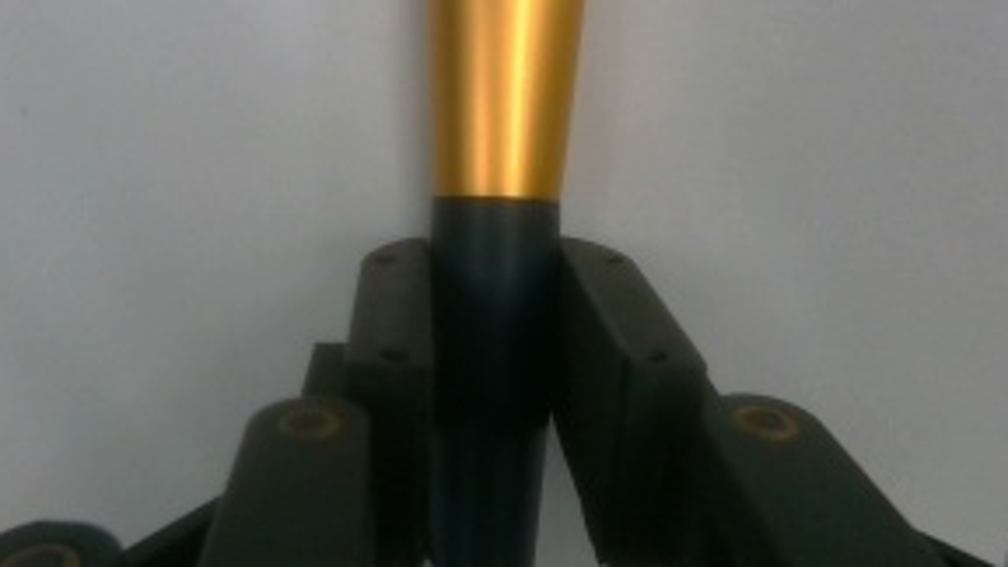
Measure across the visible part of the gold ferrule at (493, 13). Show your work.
Physical span ~ 1.6 cm
Opposite edges: (432, 13), (582, 13)
Span in pixels = 582 - 432 = 150 px
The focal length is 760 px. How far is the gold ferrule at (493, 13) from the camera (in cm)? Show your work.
Depth = focal length * physical span / span in pixels = 760 * 1.6 / 150 = 8.1 cm
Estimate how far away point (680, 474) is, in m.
0.072
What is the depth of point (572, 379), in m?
0.085
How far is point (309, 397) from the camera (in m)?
0.071
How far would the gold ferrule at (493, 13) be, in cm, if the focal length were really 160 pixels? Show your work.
Depth = focal length * physical span / span in pixels = 160 * 1.6 / 150 = 1.7 cm
